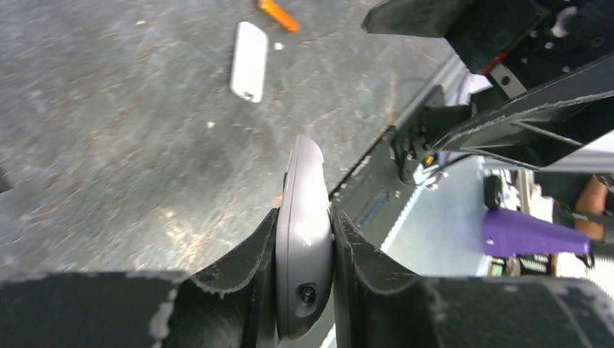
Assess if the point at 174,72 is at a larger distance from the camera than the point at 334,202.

nope

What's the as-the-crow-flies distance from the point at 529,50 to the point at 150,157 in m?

0.246 m

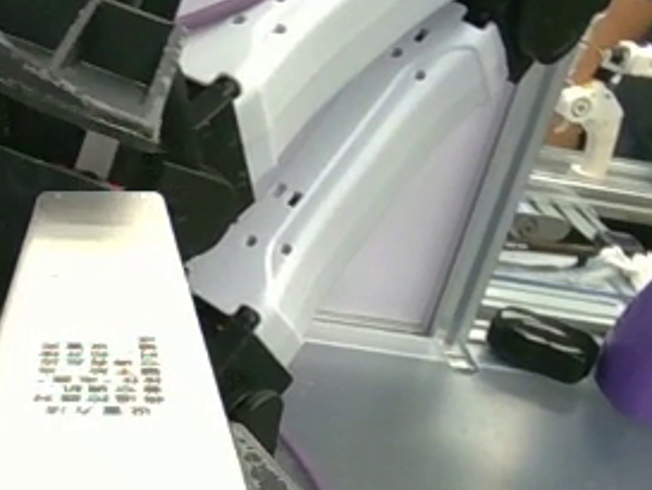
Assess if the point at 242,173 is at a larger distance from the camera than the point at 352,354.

nope

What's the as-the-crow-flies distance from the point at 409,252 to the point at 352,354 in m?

0.101 m

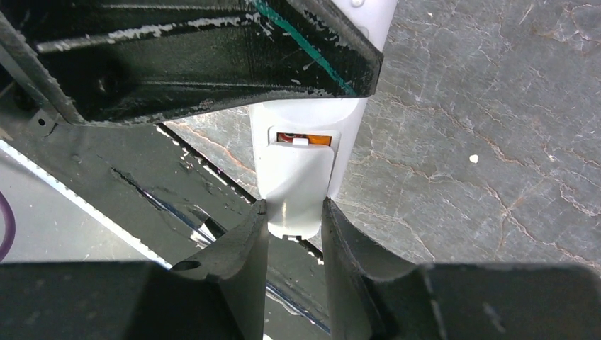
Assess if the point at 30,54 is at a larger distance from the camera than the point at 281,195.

nope

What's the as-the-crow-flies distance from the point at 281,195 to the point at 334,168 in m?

0.025 m

